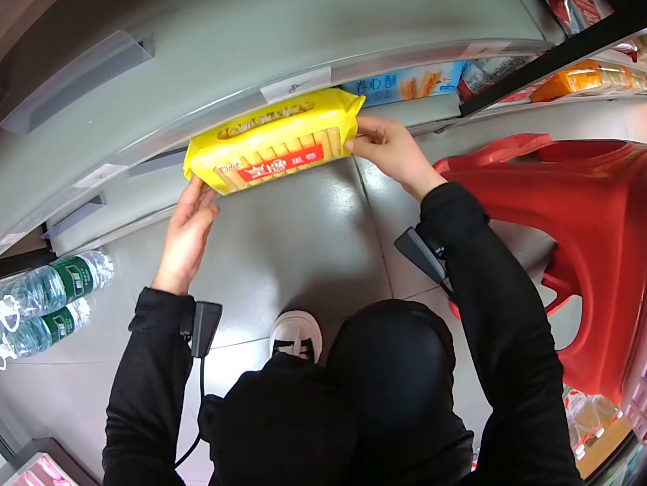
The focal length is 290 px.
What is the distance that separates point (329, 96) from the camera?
0.303m

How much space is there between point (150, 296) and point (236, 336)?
362mm

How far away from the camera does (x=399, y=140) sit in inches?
11.66

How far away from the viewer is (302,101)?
30.9cm

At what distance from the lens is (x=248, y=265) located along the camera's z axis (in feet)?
1.874

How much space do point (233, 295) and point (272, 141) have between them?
1.238 ft

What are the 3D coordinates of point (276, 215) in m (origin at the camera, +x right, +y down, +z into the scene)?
(-0.093, -0.056, 0.561)

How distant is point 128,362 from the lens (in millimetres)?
230

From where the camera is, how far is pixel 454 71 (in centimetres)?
35.4

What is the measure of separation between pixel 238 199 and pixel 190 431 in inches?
16.55

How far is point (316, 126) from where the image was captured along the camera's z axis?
29.7 centimetres

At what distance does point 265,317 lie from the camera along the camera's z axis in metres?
0.599

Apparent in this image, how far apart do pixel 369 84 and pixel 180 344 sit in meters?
0.416

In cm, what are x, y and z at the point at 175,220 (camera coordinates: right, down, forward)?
(-16.8, -2.6, 29.6)

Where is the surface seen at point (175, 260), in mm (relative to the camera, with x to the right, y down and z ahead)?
(-161, 20, 284)

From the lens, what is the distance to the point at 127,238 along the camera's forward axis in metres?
0.569
